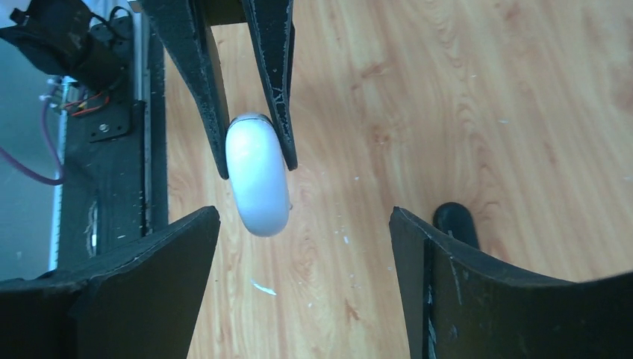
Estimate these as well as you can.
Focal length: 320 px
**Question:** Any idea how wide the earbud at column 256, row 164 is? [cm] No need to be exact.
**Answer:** Roughly 2 centimetres.

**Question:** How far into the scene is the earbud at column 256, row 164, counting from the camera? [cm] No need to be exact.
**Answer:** The depth is 12 centimetres.

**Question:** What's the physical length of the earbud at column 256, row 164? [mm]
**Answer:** close to 52 millimetres

